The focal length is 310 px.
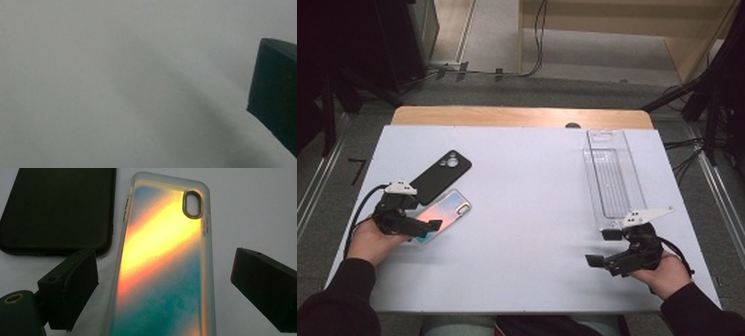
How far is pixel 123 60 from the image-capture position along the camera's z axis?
6.26 inches

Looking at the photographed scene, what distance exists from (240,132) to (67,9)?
0.116 meters

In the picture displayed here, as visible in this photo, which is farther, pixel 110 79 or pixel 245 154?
pixel 110 79

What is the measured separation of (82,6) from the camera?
0.177m

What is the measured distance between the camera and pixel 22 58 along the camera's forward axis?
0.173 meters

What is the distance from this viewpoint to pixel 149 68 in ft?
0.507

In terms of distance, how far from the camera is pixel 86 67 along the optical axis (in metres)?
0.162

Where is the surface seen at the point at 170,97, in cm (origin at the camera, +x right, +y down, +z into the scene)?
(1.0, 0.6, 14.7)

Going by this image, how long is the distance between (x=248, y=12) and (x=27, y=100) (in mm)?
122

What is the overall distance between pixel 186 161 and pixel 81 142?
49mm

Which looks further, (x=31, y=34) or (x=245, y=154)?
(x=31, y=34)

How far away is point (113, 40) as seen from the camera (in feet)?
0.539

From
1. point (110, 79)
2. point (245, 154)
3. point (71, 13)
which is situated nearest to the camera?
point (245, 154)

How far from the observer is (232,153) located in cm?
13.4

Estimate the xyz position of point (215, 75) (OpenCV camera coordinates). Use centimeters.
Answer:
(3.0, -0.4, 14.7)

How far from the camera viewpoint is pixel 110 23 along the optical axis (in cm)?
16.9

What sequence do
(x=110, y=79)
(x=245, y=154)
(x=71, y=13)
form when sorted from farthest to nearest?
(x=71, y=13), (x=110, y=79), (x=245, y=154)

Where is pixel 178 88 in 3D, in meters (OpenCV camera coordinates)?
(0.013, 0.002, 0.148)

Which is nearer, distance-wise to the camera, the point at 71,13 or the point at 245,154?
the point at 245,154

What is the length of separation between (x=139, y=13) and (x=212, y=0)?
0.125 feet

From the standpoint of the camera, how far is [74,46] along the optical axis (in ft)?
0.553

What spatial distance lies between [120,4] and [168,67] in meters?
0.048

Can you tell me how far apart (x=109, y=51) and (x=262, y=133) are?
0.264ft
